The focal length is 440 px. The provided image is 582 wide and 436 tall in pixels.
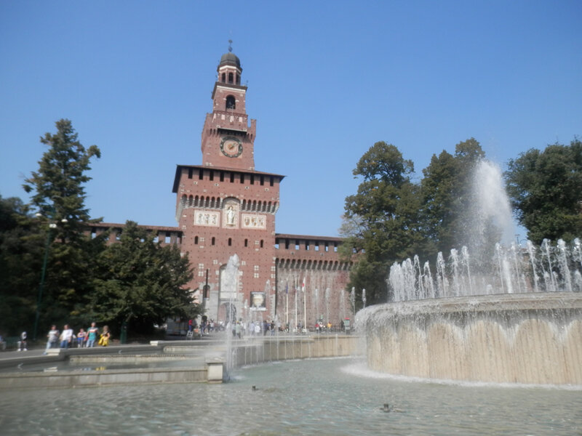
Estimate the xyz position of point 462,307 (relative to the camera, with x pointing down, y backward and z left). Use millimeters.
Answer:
(1717, -8398, -3274)

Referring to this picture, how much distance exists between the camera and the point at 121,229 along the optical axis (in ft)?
124

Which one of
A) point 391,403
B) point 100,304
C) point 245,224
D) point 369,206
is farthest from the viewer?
point 245,224

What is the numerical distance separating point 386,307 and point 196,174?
3224 centimetres

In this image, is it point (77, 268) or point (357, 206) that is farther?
point (357, 206)

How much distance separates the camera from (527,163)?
2477cm

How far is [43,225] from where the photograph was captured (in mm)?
20562

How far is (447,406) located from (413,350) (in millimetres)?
3371

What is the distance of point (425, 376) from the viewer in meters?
8.87

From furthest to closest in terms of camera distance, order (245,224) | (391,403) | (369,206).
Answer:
(245,224) > (369,206) > (391,403)

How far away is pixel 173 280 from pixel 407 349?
19.7m

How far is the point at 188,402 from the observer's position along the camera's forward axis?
6.33 m

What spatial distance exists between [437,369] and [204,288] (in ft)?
102

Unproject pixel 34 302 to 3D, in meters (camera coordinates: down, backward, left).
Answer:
(3.75, -19.44, 11.34)

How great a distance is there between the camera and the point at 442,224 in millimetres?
24719

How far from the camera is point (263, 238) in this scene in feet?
133

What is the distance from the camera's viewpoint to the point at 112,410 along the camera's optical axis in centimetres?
575

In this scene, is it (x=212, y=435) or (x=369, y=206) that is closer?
(x=212, y=435)

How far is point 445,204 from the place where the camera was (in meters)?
24.5

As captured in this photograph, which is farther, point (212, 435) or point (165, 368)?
point (165, 368)

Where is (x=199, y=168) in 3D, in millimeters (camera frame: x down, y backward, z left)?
(-4469, -40000, 8310)

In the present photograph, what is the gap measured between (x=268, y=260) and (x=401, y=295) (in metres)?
20.7

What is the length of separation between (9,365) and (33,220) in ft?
43.2
